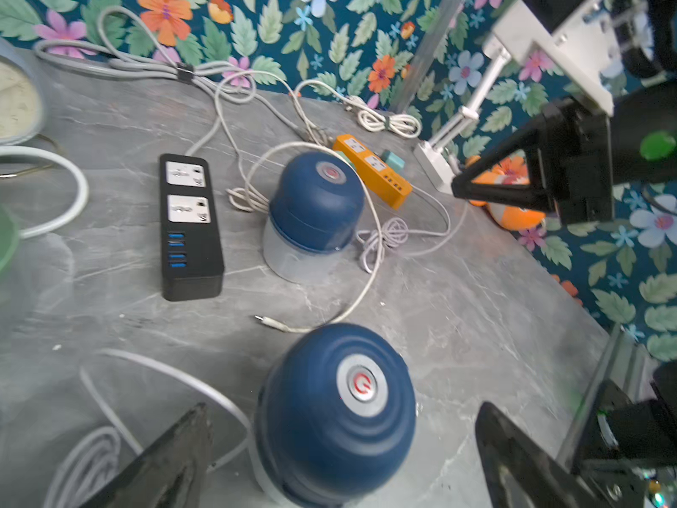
Pixel 612,352 has a depth from the camera of 49.3cm.
The camera is separated from pixel 282,385 by 14.2cm.
Depth-wise, of pixel 650,487 and pixel 672,121, the nearer is pixel 672,121.
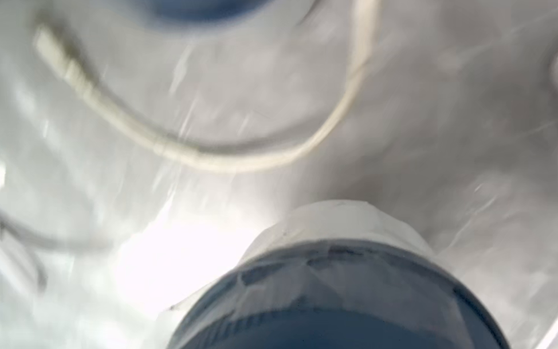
Pixel 404,105 has a depth from the camera of 17.1cm.
The camera is separated from pixel 498,243 by 16.9cm.
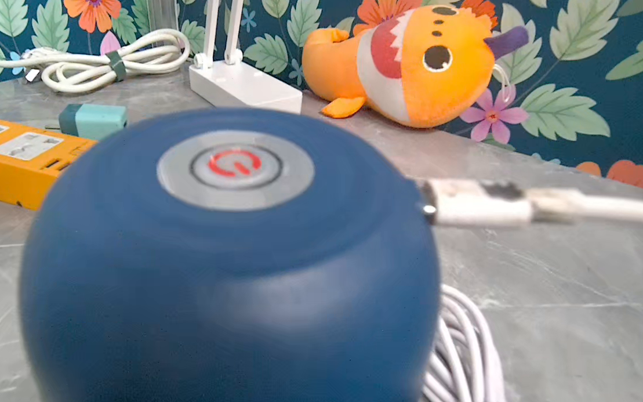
Pixel 142,24 has a depth from the camera of 58.2cm.
The camera is separated from pixel 625,389 by 18.5cm.
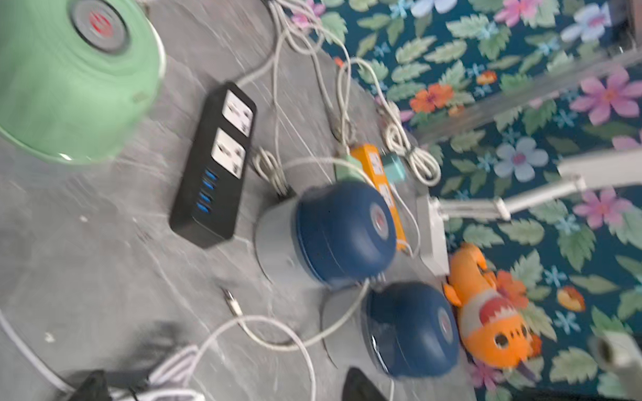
Pixel 596,199 has a depth from the camera of 78.7cm.
The camera is separated from pixel 406,388 by 51.5cm.
